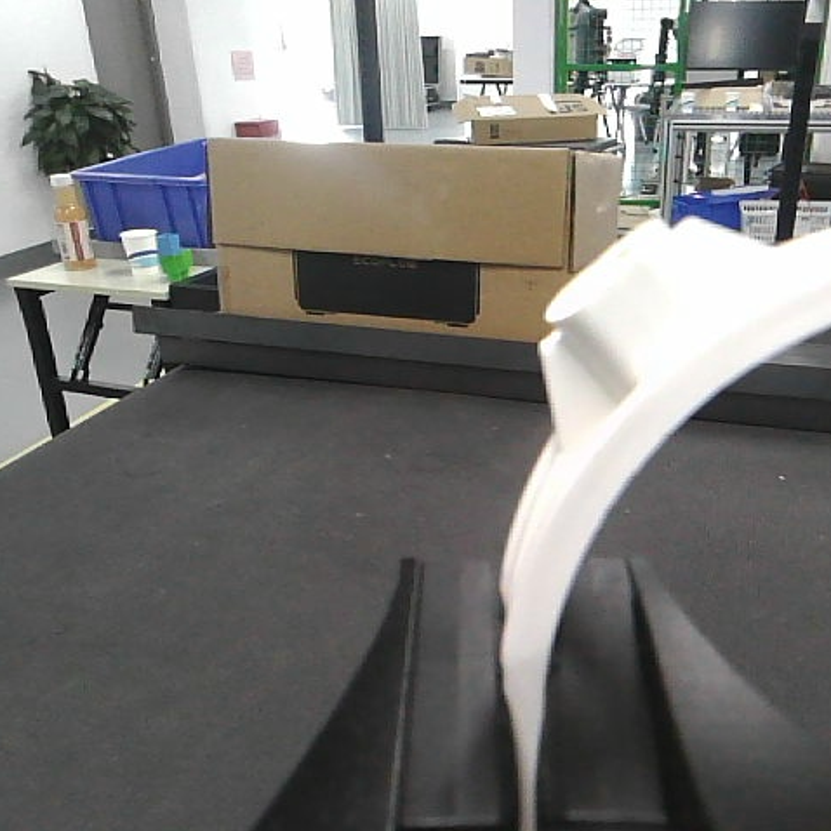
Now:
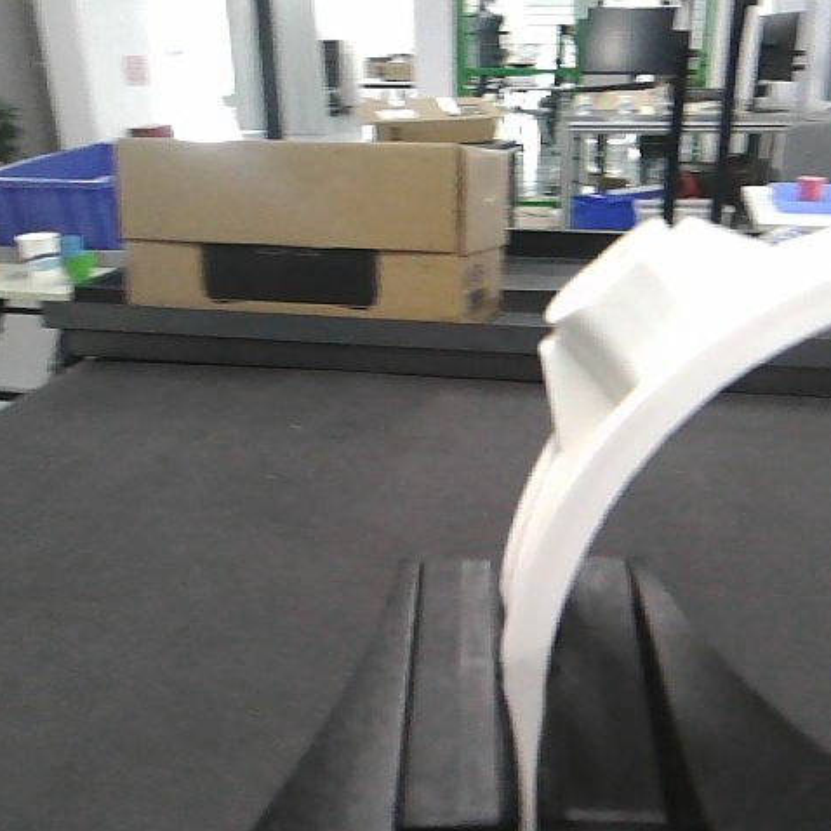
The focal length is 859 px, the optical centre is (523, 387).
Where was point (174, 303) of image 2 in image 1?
[267, 313]
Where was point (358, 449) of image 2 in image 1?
[453, 483]
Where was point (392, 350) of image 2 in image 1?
[489, 370]
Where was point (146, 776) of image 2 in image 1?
out of view
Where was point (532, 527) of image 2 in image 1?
on the gripper
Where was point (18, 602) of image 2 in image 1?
[86, 648]
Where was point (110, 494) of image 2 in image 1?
[190, 523]
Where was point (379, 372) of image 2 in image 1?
[475, 394]
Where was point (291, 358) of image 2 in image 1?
[383, 375]
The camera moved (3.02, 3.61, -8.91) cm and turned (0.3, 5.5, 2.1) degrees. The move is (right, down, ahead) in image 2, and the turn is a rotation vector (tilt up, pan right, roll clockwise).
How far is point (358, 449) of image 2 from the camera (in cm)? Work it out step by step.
Match in image 1: (453, 483)
Lens distortion: small
Corrected for the turn = (453, 483) rotated by (-0.3, -5.5, -2.1) degrees = (373, 493)
Parallax in y = 493 − 449 = 44 px
Pixels from centre = 493 − 387 = 106 px
Depth = (focal length × move down − pixels from centre × move ahead) / parallax = (859 × 3.61 − 106 × (-8.91)) / 44 = (3100.99 − (-944.46)) / 44 = 4045.45 / 44 = 91.9 cm
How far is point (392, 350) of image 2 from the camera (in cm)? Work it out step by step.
Match in image 1: (489, 370)
Lens distortion: small
Corrected for the turn = (489, 370) rotated by (-0.3, -5.5, -2.1) degrees = (405, 377)
Parallax in y = 377 − 350 = 27 px
Pixels from centre = 377 − 387 = -10 px
Depth = (focal length × move down − pixels from centre × move ahead) / parallax = (859 × 3.61 − (-10) × (-8.91)) / 27 = (3100.99 − 89.1) / 27 = 3011.89 / 27 = 111.6 cm
